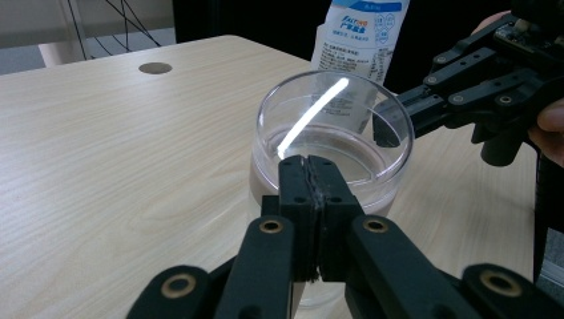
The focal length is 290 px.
1. What's the z-distance of the point at (330, 237) from the camera (meters)? Use a full sentence.
The point at (330, 237) has a depth from the camera of 0.079 meters.
2. Depth-wise, the point at (463, 130) or the point at (24, 101): which comes first? Use a full sentence.
Between the point at (463, 130) and the point at (24, 101), the one closer to the camera is the point at (24, 101).
3. quick check: the point at (257, 246) or the point at (446, 63) closer to cam? Use a full sentence.
Of the point at (257, 246) and the point at (446, 63), the lower depth value goes to the point at (257, 246).
